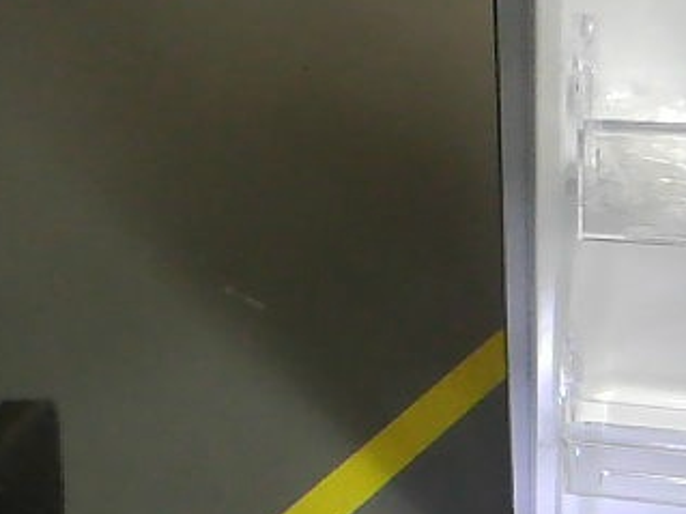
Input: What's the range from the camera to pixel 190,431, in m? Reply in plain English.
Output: Pixel 190,431 sits about 1.33 m away.
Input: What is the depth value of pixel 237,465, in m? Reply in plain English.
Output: Approximately 1.29 m.
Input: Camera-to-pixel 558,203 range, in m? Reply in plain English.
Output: About 0.58 m from the camera.
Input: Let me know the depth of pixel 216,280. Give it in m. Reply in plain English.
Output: Close to 1.49 m.
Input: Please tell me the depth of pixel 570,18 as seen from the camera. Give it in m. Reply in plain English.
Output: Approximately 0.48 m.
